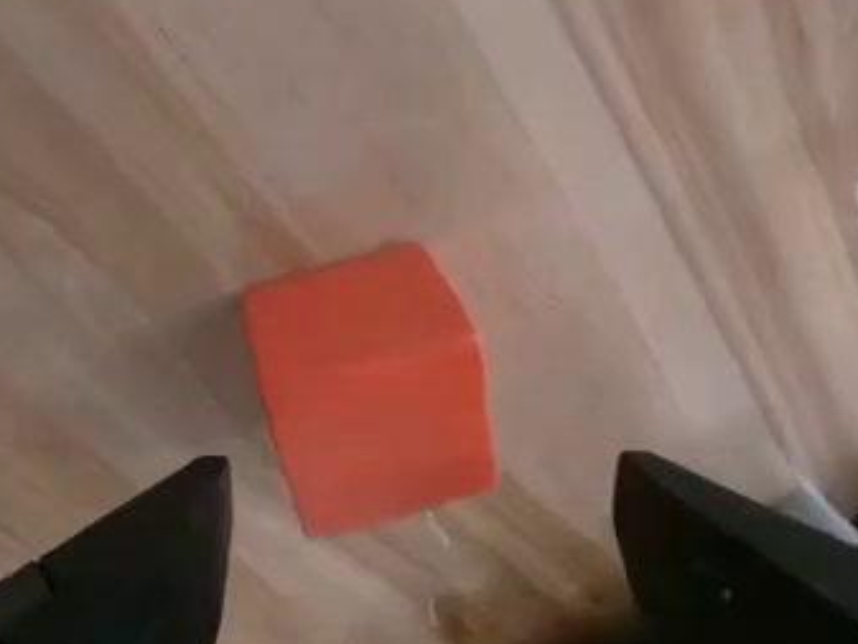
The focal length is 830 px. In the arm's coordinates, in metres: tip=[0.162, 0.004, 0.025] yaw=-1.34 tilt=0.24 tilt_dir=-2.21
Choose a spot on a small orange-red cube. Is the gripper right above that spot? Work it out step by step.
Small orange-red cube: pixel (365, 385)
Going straight down, the gripper lands at: (417, 440)
Gap right in the picture ~ -0.008 m
Gap up in the picture ~ 0.010 m
Picture right, in the arm's axes = (cos(yaw), sin(yaw)) = (cos(-1.34), sin(-1.34)) = (0.229, -0.973)
Picture up, in the arm's axes = (-sin(yaw), cos(yaw)) = (0.973, 0.229)
Move = gap right * picture right + gap up * picture up = -0.008 * (0.229, -0.973) + 0.010 * (0.973, 0.229) = (0.008, 0.010) m
New position = tip + move = (0.162, 0.004) + (0.008, 0.010) = (0.170, 0.014) m
Distance to move = sqrt(0.008**2 + 0.010**2) = 0.013 m
Lined up (within 0.02 m)? 0.013 < 0.02, so yes
